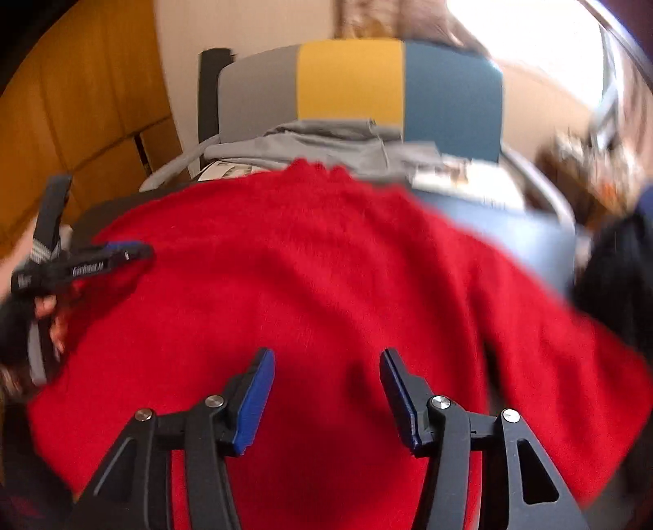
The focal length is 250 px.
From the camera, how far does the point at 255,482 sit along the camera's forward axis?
3.97 inches

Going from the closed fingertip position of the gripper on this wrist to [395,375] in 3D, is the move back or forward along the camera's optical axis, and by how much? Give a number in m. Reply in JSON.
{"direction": "back", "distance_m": 0.033}

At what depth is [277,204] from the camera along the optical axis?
275 millimetres

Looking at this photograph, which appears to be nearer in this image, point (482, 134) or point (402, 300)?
point (402, 300)

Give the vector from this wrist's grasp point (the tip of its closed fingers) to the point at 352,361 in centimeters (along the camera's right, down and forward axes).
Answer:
(1.5, 0.9, 1.5)

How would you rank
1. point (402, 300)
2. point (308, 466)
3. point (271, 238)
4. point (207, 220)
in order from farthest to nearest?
1. point (207, 220)
2. point (271, 238)
3. point (402, 300)
4. point (308, 466)

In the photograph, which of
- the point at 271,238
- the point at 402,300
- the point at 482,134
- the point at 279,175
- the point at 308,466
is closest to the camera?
the point at 308,466

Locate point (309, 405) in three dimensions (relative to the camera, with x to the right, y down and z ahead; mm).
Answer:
(-9, 69, 131)

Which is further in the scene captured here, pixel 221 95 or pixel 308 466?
pixel 221 95

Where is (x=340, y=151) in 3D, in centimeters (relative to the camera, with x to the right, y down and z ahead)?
(4.3, -39.5, 66.6)

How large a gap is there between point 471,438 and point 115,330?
0.887 feet

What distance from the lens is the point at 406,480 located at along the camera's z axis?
0.095 m

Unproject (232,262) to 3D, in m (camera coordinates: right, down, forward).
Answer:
(-0.084, -0.020, 0.215)

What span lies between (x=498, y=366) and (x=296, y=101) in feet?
3.253

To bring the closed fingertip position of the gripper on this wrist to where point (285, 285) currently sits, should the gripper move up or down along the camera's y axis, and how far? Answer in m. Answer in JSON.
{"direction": "up", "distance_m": 0.036}

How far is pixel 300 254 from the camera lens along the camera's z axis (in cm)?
20.8

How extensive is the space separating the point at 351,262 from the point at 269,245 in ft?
0.241

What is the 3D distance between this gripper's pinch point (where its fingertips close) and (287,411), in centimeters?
4.3

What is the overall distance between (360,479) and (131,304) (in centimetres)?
24.2

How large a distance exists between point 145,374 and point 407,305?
20.5cm

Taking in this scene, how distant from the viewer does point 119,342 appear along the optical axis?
164 millimetres

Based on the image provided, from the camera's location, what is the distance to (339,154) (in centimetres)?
64.2

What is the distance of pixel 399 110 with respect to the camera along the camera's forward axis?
2.266 ft

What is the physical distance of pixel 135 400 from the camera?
130mm

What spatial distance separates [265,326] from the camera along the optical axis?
0.545 feet

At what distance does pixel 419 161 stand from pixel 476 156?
1.137 ft
